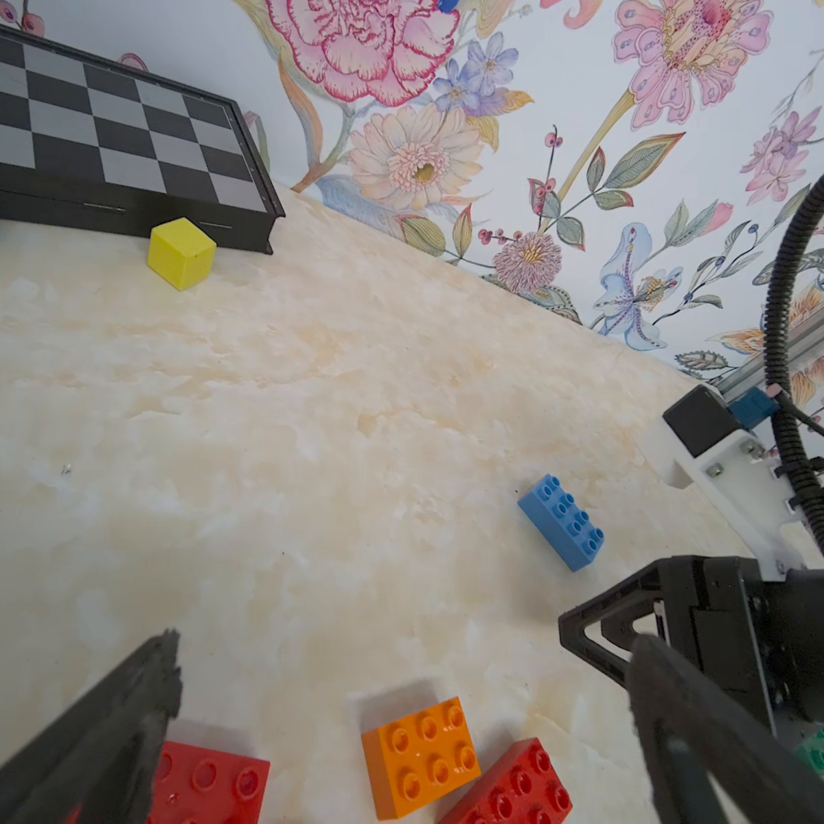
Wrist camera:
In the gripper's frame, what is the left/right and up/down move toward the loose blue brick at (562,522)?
11.8 cm to the right and 14.3 cm down
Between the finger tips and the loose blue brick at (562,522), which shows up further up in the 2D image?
the loose blue brick at (562,522)
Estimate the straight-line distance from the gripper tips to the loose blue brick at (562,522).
27.8 cm
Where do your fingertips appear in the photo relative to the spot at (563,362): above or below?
below
